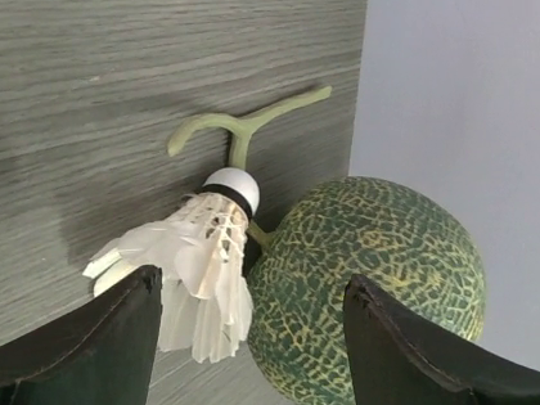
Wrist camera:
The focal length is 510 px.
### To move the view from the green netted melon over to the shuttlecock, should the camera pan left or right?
left

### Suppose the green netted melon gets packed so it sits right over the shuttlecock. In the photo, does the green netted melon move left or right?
left

